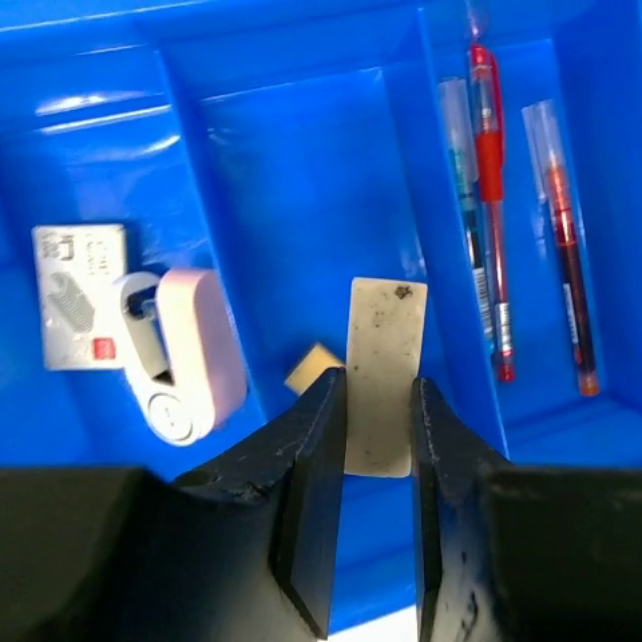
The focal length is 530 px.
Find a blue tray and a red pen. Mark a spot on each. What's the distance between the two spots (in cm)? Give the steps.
Blue tray: at (261, 139), depth ≈ 21.5 cm
Red pen: at (484, 67), depth ≈ 22.4 cm
Offset in the image plane ≈ 9.9 cm
Depth offset = 22.4 - 21.5 = 0.9 cm
Straight-line distance = sqrt(offset in the image plane^2 + depth offset^2) = sqrt(9.9^2 + 0.9^2) = 9.9 cm
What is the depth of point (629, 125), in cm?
20.8
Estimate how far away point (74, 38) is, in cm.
13.6
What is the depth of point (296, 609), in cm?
6.6
